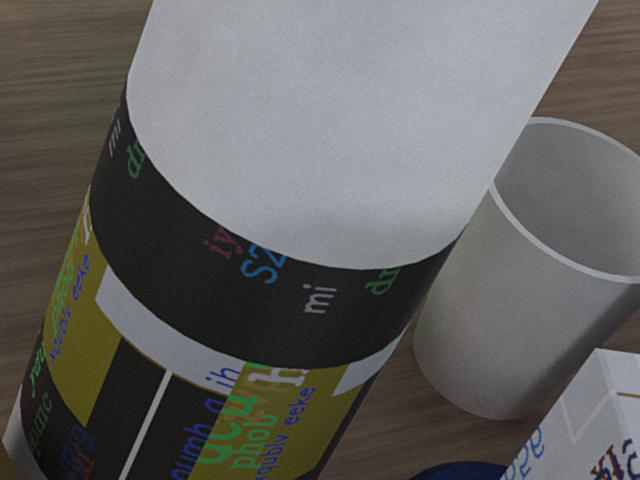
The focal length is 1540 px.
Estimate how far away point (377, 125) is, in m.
0.307
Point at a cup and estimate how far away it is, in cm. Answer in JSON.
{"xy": [526, 292], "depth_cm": 49.1}
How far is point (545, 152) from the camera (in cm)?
53.4
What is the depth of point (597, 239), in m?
0.545
